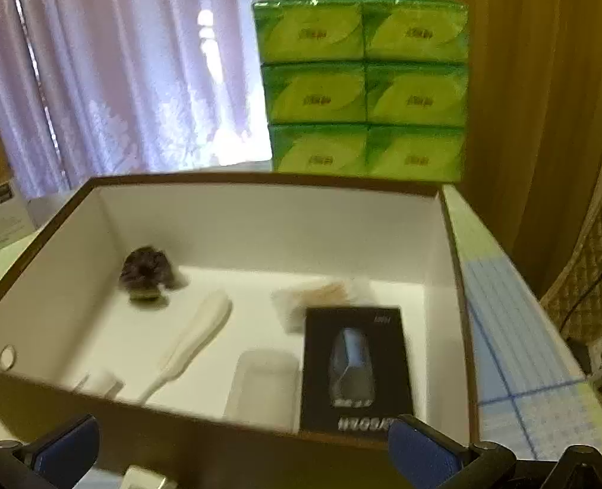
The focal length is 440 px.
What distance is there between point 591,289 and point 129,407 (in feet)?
3.04

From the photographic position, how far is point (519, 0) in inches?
23.06

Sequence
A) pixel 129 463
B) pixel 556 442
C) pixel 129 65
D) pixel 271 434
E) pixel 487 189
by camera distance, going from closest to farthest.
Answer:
pixel 271 434 → pixel 129 463 → pixel 556 442 → pixel 487 189 → pixel 129 65

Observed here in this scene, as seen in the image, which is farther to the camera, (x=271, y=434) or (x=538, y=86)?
(x=538, y=86)

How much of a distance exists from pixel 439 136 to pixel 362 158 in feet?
0.36

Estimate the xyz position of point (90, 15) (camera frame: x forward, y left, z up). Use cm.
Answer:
(115.7, 61.9, 75.3)

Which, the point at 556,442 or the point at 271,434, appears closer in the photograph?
the point at 271,434

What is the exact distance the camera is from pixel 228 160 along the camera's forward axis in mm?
1543

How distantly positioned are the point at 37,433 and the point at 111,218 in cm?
24.9

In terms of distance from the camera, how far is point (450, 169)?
594 mm

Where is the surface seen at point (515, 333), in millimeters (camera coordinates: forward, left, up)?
(394, -212, -78)

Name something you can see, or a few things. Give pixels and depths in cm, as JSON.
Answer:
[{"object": "checked worktop", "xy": [536, 375], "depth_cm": 35.4}]

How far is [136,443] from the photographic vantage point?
236mm

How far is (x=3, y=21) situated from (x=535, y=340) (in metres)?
1.55

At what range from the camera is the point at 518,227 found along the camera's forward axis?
86.3 centimetres

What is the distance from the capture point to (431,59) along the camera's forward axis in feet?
1.69

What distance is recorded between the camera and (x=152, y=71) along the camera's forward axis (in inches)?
52.22

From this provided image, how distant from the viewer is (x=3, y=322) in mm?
294
